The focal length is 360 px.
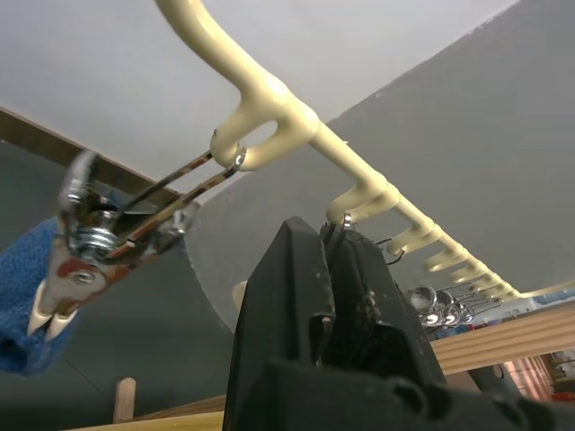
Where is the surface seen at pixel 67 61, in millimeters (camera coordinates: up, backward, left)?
(294, -665, 417)

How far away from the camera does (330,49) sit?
786 mm

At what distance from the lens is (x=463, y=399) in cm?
5.1

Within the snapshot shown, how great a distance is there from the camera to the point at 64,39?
63.2 cm

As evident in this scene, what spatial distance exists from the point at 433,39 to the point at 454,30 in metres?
0.048

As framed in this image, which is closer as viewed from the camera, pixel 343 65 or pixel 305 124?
pixel 305 124

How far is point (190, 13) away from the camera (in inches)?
2.73

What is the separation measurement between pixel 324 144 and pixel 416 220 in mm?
63

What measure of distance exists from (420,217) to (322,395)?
0.104m

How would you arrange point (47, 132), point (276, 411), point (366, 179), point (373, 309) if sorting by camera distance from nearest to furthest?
point (276, 411)
point (373, 309)
point (366, 179)
point (47, 132)

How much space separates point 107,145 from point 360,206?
873mm

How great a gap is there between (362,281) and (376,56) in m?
0.883

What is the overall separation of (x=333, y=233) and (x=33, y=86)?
0.822 meters

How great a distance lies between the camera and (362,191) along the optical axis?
0.351 feet

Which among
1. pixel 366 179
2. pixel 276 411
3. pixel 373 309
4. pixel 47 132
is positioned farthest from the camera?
pixel 47 132

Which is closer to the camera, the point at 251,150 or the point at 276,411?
the point at 276,411

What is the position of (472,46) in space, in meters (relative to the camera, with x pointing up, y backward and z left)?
(0.366, -0.751, -0.402)

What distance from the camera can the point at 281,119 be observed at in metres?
0.083

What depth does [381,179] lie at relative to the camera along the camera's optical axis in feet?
0.351

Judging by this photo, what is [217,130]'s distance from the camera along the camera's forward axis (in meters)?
0.087

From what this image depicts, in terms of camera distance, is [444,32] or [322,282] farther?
[444,32]

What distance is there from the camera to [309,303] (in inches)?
2.53

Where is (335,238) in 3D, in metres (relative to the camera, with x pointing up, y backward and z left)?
(-0.006, -0.092, -0.013)
